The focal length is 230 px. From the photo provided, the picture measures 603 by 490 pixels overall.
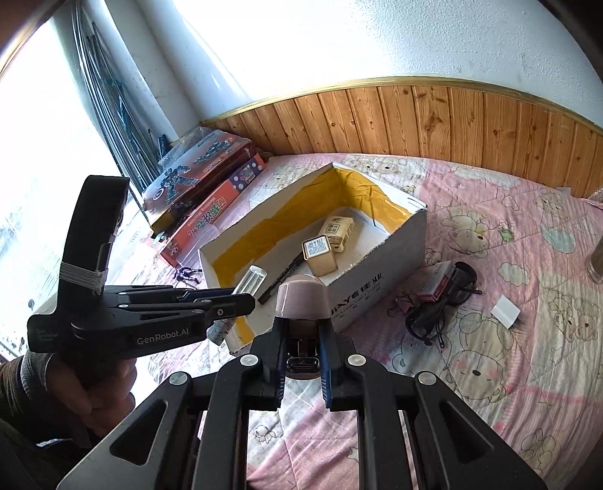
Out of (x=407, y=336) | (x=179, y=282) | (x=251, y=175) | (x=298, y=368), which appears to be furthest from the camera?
(x=251, y=175)

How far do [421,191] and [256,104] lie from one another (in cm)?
62.2

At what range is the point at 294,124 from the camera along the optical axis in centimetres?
68.6

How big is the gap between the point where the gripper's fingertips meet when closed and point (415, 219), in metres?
0.218

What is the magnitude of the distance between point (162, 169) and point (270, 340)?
1050 mm

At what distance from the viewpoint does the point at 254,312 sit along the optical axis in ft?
1.334

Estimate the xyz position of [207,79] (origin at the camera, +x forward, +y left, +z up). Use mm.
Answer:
(664, 370, 694)

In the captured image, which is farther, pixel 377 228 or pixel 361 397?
pixel 377 228

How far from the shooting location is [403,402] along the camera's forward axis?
2.46 inches

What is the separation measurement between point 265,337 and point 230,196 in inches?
26.81

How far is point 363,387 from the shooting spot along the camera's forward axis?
6.6cm

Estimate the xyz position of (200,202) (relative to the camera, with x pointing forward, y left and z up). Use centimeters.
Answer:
(68.9, 32.7, 17.3)

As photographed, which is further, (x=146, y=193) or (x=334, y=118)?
(x=146, y=193)

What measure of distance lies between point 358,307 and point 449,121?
1.653ft

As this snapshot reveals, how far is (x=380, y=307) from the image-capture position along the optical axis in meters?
0.332

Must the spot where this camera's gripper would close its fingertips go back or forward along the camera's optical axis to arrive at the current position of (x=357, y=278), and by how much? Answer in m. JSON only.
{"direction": "forward", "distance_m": 0.133}

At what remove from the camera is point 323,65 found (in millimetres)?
471

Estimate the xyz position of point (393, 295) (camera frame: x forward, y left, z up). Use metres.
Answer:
(0.336, -0.142, -0.062)

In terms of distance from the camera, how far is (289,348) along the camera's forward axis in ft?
0.333

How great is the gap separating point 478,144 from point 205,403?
26.59 inches

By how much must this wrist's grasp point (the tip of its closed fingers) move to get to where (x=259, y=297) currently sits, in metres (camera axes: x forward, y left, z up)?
(0.293, 0.079, -0.042)

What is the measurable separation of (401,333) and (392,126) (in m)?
0.525

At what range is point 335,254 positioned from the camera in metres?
0.427

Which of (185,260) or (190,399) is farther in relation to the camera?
(185,260)

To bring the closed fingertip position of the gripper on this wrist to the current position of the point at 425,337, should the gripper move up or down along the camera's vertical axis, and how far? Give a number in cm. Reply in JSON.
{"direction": "down", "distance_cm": 7.3}

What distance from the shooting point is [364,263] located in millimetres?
253

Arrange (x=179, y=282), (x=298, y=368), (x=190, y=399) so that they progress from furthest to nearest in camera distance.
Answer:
(x=179, y=282)
(x=298, y=368)
(x=190, y=399)
